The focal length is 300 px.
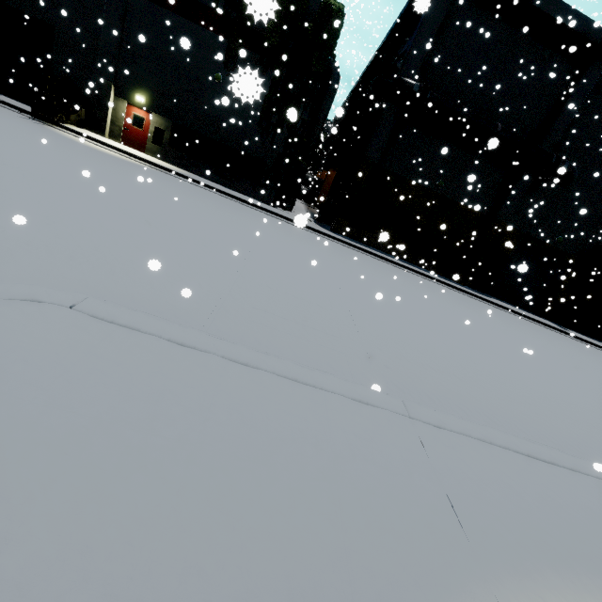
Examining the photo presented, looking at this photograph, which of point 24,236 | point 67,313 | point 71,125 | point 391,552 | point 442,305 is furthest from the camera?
point 71,125

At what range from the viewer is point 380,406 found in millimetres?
3918

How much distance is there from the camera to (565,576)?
8.87 ft

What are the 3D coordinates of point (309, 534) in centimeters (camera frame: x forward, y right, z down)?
(216, 6, 168)

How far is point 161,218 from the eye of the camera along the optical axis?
8.70 metres

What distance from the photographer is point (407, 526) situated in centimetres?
253

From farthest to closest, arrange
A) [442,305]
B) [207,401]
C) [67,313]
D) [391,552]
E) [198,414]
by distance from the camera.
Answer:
[442,305] → [67,313] → [207,401] → [198,414] → [391,552]

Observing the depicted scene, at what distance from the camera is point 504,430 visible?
5.30 metres

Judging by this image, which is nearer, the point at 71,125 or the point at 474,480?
the point at 474,480

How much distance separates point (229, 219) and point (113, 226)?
599 centimetres

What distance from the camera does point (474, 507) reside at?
3014 mm

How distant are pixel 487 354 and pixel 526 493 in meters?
6.60

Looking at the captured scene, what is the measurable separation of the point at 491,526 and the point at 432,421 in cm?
130

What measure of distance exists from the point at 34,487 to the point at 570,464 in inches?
250

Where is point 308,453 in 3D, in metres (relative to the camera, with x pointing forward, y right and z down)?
(2.79, 0.07, 1.42)

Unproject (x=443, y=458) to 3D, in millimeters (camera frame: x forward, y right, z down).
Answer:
(3494, 1654, 1829)

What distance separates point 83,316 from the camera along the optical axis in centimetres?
329

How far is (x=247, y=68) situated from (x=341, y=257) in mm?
13345

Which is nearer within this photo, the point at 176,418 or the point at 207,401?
the point at 176,418

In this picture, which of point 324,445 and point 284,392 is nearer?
point 324,445

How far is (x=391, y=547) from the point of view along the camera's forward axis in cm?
230

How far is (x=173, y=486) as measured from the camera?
2086 millimetres

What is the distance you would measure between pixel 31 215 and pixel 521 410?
10483mm
